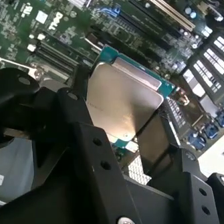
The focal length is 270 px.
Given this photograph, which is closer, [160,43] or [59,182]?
[59,182]

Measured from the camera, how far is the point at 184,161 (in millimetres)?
112

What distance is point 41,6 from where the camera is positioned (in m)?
0.341

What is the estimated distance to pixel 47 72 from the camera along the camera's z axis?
38.9cm

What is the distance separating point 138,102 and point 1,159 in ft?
0.983

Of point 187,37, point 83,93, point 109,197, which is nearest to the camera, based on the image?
point 109,197

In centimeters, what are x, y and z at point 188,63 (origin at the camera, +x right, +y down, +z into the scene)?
(11.3, -7.3, 39.3)

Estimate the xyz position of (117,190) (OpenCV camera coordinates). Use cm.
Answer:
(0.1, 2.1, 7.2)

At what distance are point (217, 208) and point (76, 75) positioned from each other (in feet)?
0.292

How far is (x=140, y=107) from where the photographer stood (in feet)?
0.492

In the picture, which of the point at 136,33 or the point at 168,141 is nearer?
the point at 168,141

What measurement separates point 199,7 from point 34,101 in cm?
31.0

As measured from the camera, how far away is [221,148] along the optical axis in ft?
0.944

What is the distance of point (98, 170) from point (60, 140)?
2.6 centimetres

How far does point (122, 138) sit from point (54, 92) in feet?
0.195

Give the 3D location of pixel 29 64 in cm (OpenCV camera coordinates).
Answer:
(-12.0, -7.0, 38.2)

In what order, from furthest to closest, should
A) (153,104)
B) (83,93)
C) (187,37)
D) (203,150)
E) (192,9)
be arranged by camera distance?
1. (187,37)
2. (192,9)
3. (203,150)
4. (153,104)
5. (83,93)

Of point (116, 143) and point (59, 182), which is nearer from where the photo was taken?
point (59, 182)

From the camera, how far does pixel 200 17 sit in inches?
13.86

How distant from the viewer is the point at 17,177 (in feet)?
1.227

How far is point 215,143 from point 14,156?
0.286 m

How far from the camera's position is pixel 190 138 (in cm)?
32.3

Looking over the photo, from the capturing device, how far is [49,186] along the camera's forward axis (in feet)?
0.246
